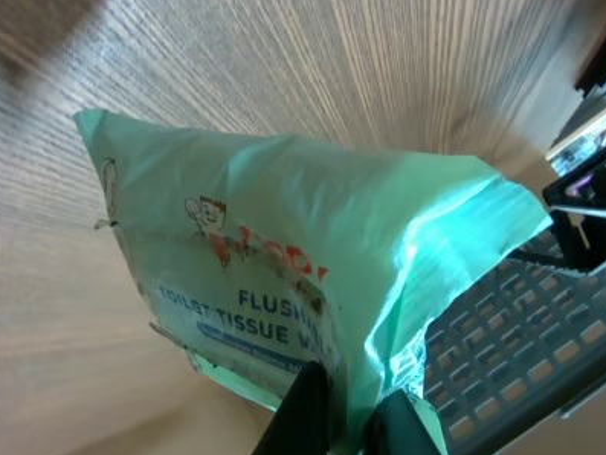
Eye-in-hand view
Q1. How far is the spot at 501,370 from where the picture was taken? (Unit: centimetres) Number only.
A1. 53

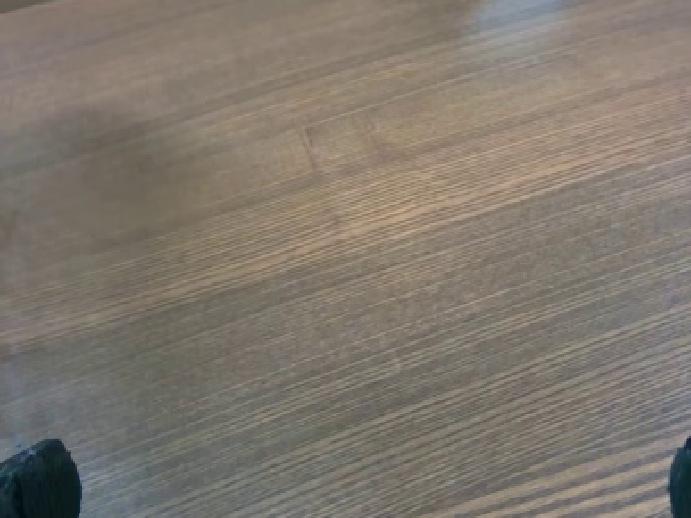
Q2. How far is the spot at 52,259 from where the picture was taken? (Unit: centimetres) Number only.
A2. 30

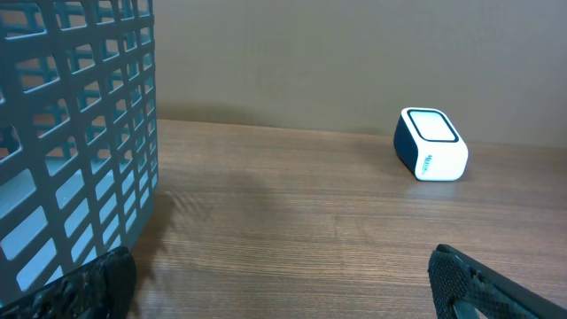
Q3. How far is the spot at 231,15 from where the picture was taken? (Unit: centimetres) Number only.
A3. 52

